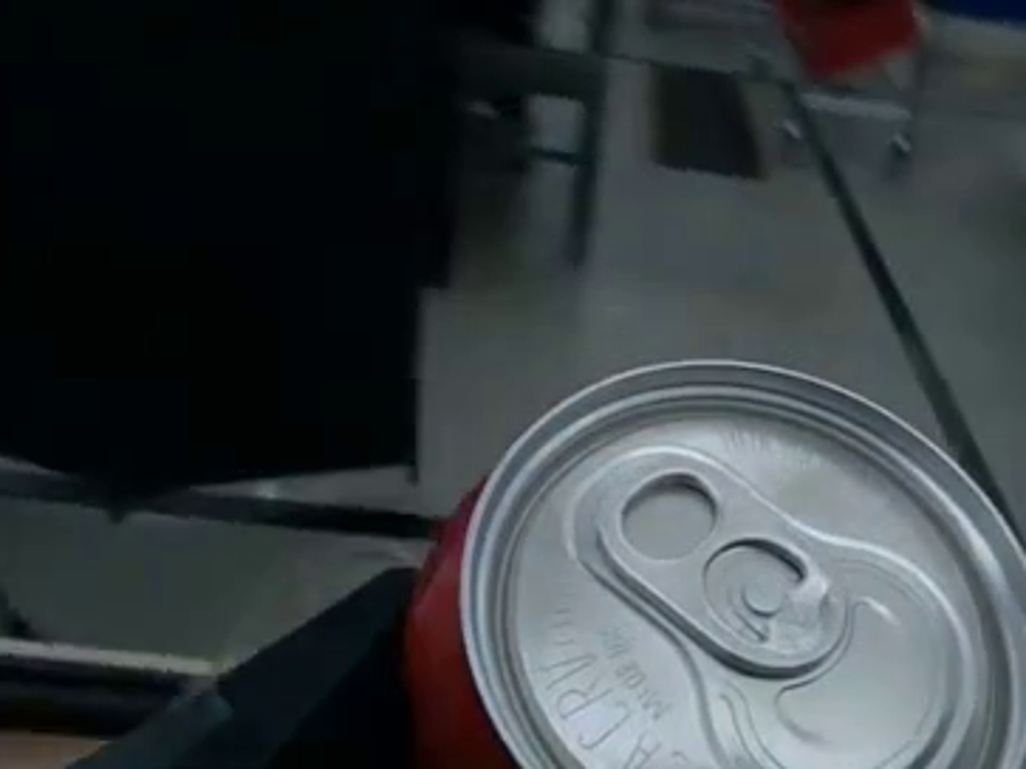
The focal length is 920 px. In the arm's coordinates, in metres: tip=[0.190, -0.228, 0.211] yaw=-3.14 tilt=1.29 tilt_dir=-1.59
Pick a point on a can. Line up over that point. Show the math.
Can: at (730, 643)
Spot straight below the gripper: (692, 595)
Error right in the image: about -0.001 m
Error up in the image: about -0.022 m
Image right, in the arm's axes = (cos(yaw), sin(yaw)) = (cos(-3.14), sin(-3.14)) = (-1.000, -0.002)
Image up, in the arm's axes = (-sin(yaw), cos(yaw)) = (0.002, -1.000)
Move = error right * image right + error up * image up = -0.001 * (-1.000, -0.002) + (-0.022) * (0.002, -1.000) = (0.001, 0.022) m
Goal = tip + move = (0.190, -0.228) + (0.001, 0.022) = (0.191, -0.206) m
Distance to move = sqrt(0.001^2 + 0.022^2) = 0.022 m
Lined up to begin with (within 0.02 m)? 0.022 >= 0.02, so no
